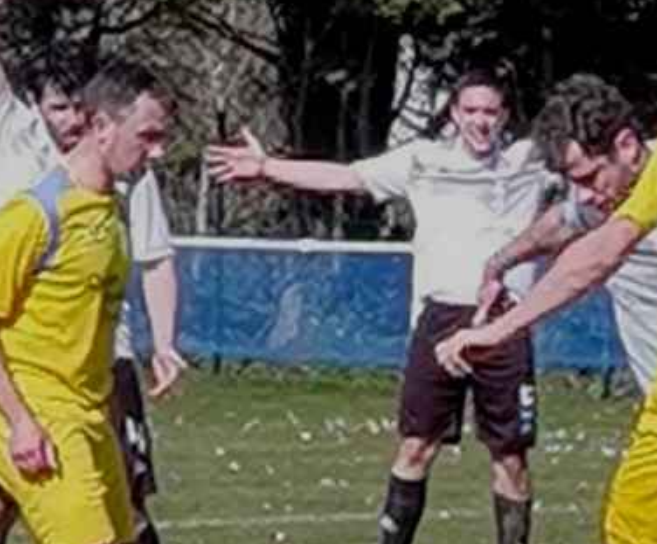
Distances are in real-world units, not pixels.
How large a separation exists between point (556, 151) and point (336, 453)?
21937mm

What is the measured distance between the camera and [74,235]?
646 inches

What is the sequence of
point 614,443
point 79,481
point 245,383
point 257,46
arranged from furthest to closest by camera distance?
1. point 257,46
2. point 245,383
3. point 614,443
4. point 79,481

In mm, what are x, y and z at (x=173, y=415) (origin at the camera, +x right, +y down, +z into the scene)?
(-1092, 1012, 44188)

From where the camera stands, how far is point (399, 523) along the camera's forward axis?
25.1 meters

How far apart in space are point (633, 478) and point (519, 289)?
1050 cm

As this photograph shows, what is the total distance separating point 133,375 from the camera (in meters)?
20.3

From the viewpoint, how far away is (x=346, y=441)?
133 ft

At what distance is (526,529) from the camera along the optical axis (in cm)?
2516

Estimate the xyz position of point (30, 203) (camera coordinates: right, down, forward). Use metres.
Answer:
(-0.78, -0.18, 16.40)

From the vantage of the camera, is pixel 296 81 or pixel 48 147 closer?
pixel 48 147

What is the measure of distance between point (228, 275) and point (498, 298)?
90.1 feet

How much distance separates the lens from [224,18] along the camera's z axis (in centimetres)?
7903

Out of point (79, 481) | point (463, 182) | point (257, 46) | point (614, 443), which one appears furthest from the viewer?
point (257, 46)

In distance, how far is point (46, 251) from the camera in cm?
1636

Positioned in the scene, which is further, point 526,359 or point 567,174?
point 526,359

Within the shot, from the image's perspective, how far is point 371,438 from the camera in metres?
41.0

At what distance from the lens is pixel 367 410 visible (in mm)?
45950

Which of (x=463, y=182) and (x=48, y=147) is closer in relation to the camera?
(x=48, y=147)

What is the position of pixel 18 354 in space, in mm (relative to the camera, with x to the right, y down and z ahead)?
(-812, 215, 16393)

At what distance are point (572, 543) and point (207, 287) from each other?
812 inches

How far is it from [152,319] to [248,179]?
0.60 m

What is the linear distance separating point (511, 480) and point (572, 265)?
10241 millimetres
